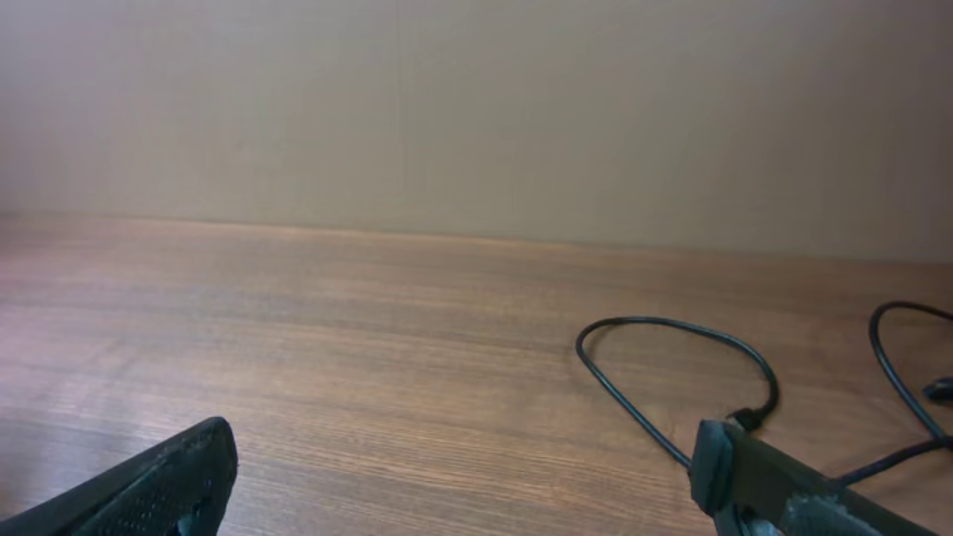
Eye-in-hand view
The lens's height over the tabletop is 25.6 centimetres.
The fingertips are 18.2 centimetres off the tabletop.
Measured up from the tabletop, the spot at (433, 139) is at 12.5 centimetres.
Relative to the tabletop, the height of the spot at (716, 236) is 1.6 centimetres.
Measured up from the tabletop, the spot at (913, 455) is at 0.0 centimetres.
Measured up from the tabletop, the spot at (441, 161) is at 9.7 centimetres.
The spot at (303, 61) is 21.7 centimetres above the tabletop.
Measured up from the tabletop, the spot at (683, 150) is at 11.9 centimetres.
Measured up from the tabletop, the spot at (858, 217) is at 4.9 centimetres.
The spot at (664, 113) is 16.0 centimetres above the tabletop.
